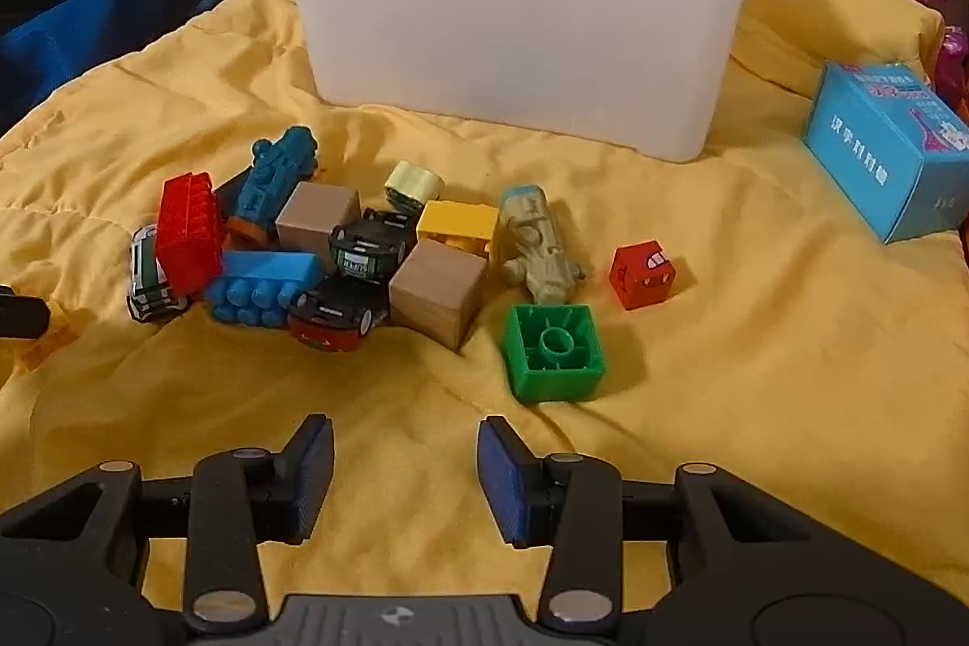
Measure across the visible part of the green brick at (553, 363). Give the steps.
Real size ~ 3.6 cm
Opposite edges: (551, 306), (555, 401)
Apparent size = sqrt((555 - 551)**2 + (401 - 306)**2) = 95 px
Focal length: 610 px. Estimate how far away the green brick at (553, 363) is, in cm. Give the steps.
Distance from the camera = focal length * real size / apparent size = 610 * 3.6 / 95 = 23.1 cm
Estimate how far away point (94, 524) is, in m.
0.069
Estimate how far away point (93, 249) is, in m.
0.290
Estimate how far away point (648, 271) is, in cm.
23.8
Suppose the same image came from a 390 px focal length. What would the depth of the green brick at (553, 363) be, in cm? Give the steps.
Distance from the camera = focal length * real size / apparent size = 390 * 3.6 / 95 = 14.8 cm
